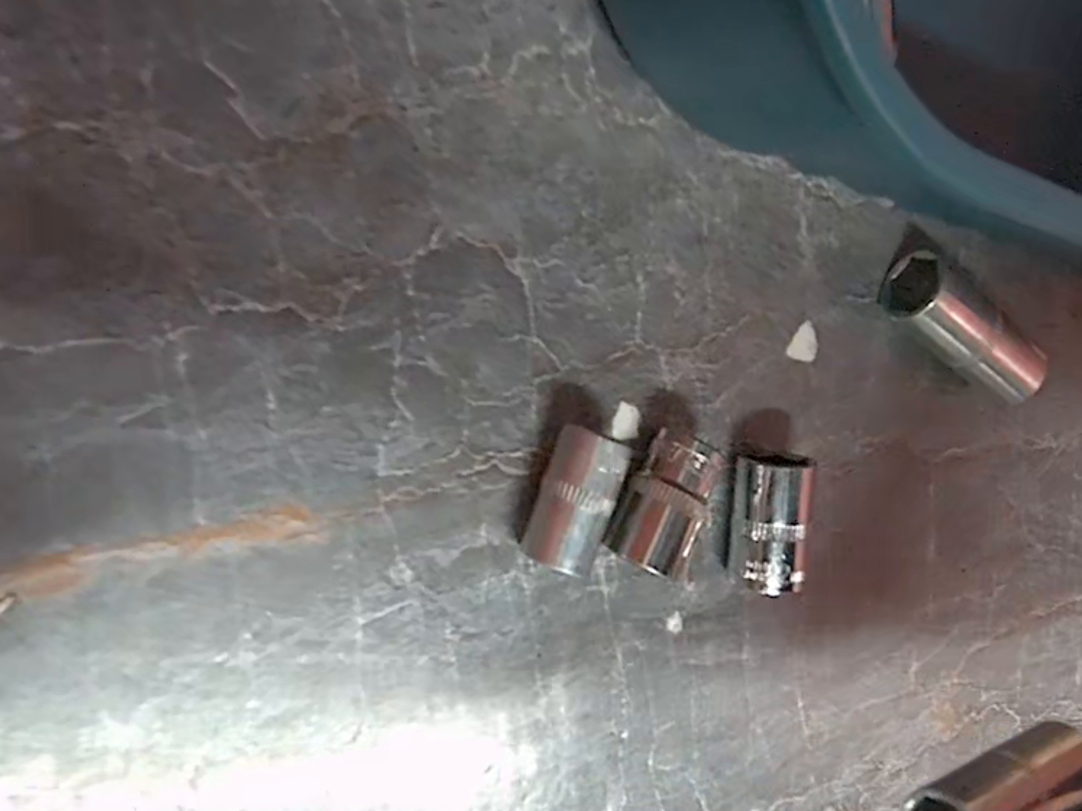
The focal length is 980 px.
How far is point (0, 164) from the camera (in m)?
0.128
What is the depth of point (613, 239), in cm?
18.2
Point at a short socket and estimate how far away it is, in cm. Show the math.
Pixel: (674, 487)
Edge pixels: (643, 568), (695, 437)
Span in pixels = √((695 − 643)² + (568 − 437)²) = 141 px
Real span ≈ 2.5 cm
Depth = focal length × real span / span in pixels = 980 × 2.5 / 141 = 17.4 cm
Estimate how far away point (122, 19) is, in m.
0.133
